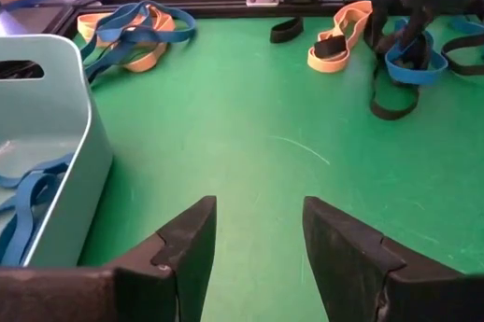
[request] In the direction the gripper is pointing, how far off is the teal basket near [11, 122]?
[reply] ~209 mm
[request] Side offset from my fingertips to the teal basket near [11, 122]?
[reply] left 243 mm
